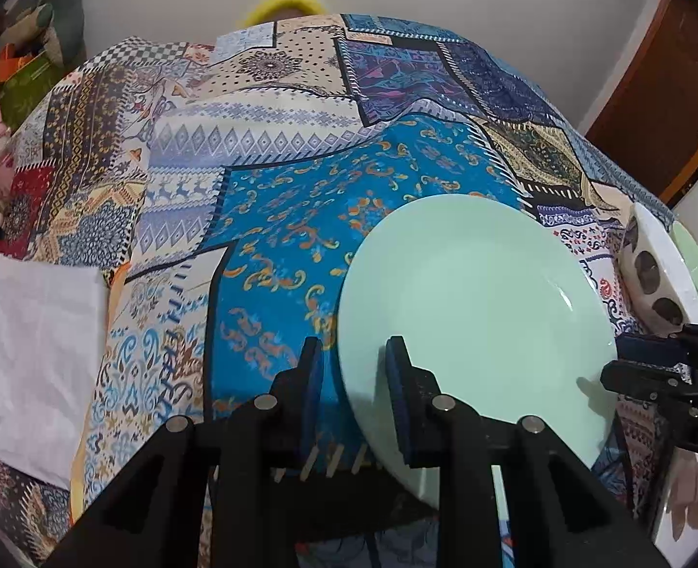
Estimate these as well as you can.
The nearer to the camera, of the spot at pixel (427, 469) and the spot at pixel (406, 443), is the spot at pixel (406, 443).
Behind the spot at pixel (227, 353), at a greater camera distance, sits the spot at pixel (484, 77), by 26.4 cm.
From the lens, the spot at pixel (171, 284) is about 17.0 cm away.
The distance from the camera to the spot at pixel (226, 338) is 13.1 cm.
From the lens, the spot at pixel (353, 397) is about 10.8 cm away.
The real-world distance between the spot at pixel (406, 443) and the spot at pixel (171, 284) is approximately 17.0 cm.
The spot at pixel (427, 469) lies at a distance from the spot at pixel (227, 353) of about 9.9 cm.
